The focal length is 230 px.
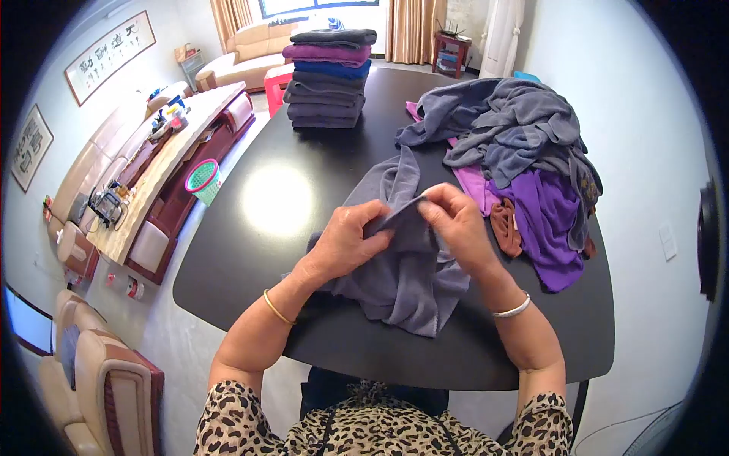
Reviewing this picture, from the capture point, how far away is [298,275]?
0.26 meters

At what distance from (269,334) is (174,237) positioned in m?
1.49

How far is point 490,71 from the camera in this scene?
1.87 metres

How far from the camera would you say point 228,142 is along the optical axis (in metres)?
1.58

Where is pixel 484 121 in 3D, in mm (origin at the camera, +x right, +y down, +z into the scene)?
(293, -283, 442)

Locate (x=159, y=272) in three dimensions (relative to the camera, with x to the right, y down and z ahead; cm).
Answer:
(-132.0, 20.2, 109.2)

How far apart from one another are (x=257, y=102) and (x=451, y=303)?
108.05 inches

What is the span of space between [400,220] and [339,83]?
0.35m

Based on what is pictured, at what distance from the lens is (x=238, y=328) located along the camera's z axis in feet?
0.85

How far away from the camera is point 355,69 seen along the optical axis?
39.6cm

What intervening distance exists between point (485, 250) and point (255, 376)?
1.111 ft

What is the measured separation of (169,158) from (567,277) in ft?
6.23

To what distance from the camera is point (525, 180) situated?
349 millimetres

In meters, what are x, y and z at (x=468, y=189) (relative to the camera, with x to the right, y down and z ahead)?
(0.218, -0.106, 0.428)

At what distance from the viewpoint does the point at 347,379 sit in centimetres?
45.0

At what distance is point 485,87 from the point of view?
41.6 cm

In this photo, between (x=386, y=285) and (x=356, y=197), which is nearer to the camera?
(x=386, y=285)

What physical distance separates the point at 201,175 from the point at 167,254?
1.918ft

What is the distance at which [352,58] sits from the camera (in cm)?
36.7
